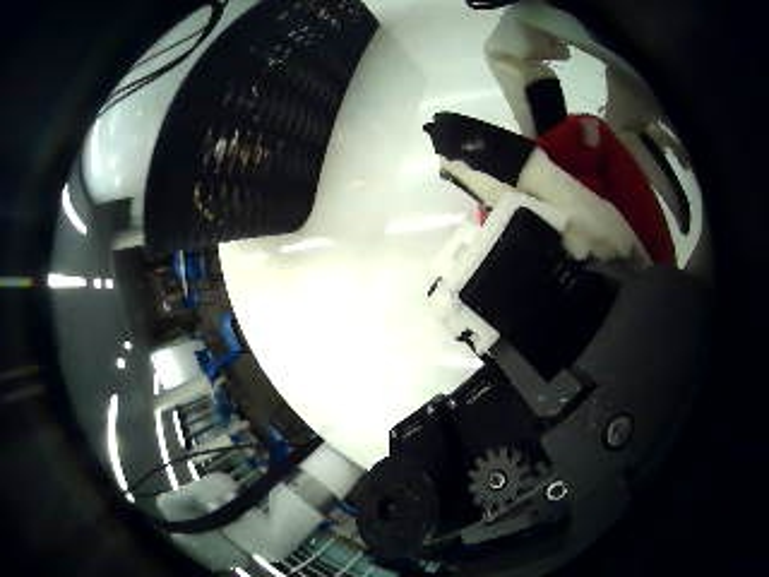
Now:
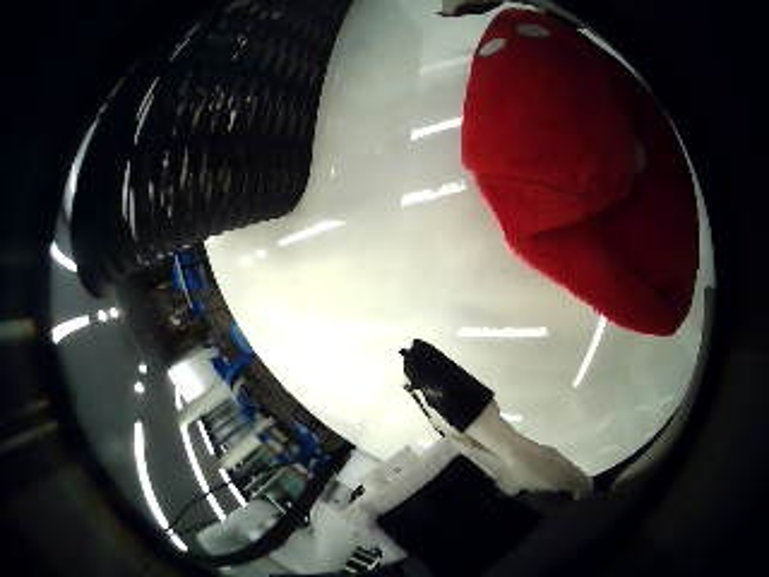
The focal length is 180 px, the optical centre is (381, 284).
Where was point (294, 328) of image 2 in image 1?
[282, 320]
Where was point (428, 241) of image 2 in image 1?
[376, 263]
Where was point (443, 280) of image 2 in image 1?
[383, 289]
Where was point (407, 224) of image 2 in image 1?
[364, 250]
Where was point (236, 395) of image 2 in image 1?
[215, 392]
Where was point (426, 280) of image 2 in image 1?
[373, 289]
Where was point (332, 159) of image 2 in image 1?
[324, 199]
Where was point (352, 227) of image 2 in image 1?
[331, 247]
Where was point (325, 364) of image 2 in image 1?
[302, 352]
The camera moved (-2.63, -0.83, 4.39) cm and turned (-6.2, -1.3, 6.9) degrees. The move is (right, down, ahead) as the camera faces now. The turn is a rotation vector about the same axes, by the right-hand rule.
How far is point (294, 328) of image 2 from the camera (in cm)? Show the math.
Same point in image 1: (282, 320)
Lens distortion: too large to triangulate
Estimated depth ≈ 17.3 cm
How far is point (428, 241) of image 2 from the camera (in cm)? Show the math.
Same point in image 1: (376, 263)
Lens distortion: small
Without the rotation = (376, 263) rotated by (6.2, 1.3, -6.9) degrees = (376, 244)
Disparity in x = 376 − 428 = -52 px
Pixels from centre = 376 − 381 = -5 px
Depth = (focal length × move right − pixels from centre × move ahead) / disparity = (180 × (-2.63) − (-5) × 4.39) / (-52) = (-473.4 − (-21.95)) / (-52) = -451.45 / (-52) = 8.7 cm
